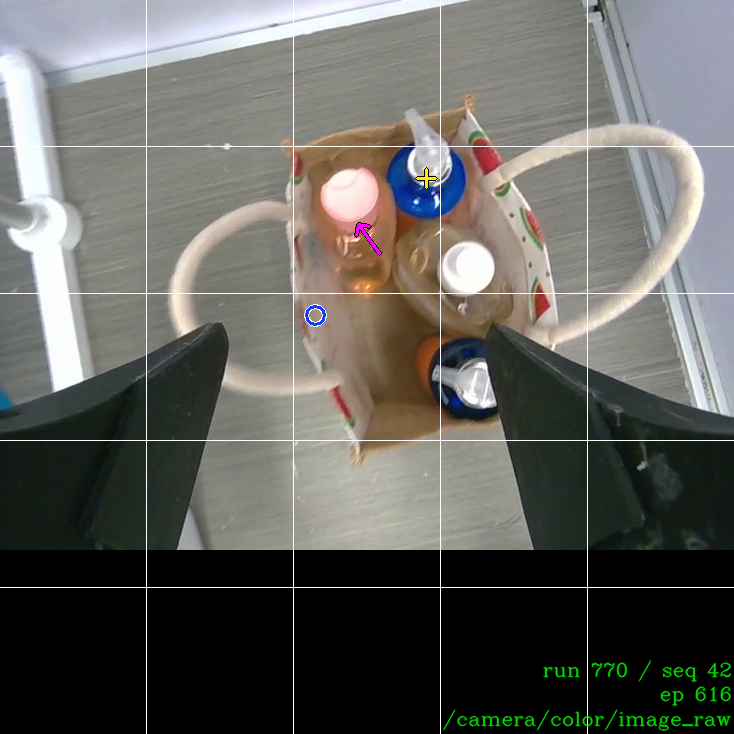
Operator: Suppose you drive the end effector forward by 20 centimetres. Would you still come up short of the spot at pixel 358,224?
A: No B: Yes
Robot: A
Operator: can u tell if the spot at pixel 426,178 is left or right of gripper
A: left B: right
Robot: B
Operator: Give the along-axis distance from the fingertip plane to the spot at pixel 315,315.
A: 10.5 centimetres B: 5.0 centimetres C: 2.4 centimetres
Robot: A
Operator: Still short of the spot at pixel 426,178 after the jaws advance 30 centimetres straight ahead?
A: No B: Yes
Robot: A
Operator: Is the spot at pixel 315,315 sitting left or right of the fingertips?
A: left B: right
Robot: A
